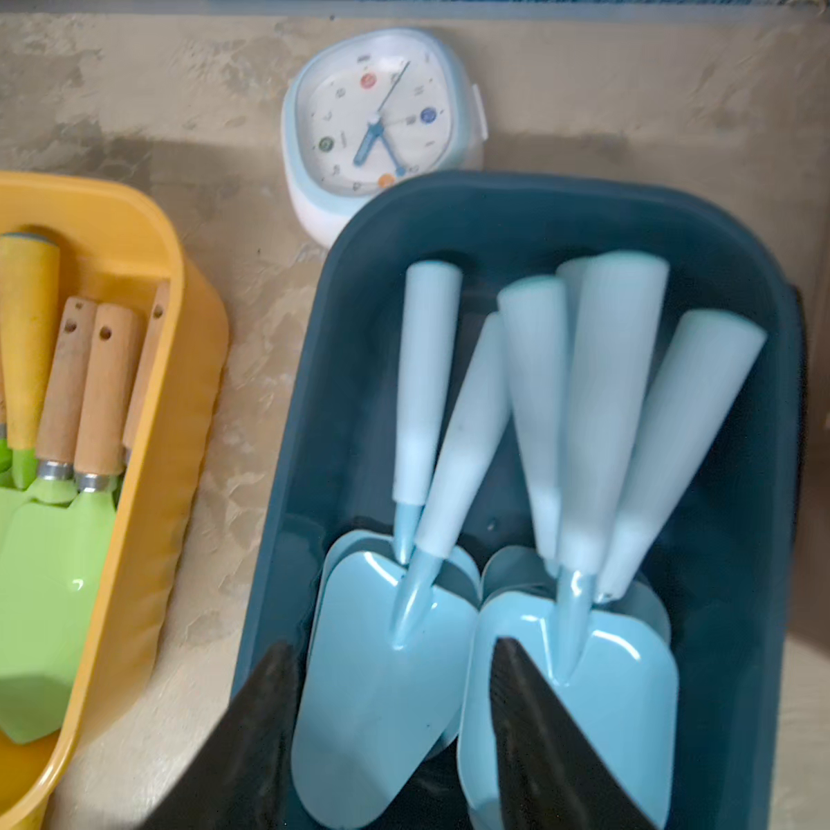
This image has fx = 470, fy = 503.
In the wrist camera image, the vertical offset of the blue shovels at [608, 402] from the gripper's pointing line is two centimetres up.
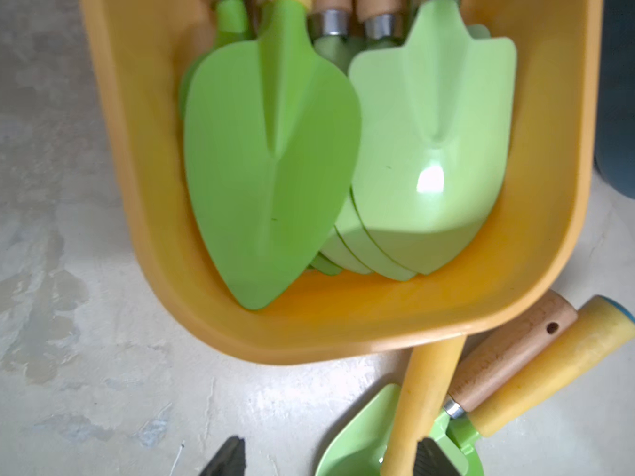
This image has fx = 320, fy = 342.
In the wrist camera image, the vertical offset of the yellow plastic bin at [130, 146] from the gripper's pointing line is eight centimetres up.
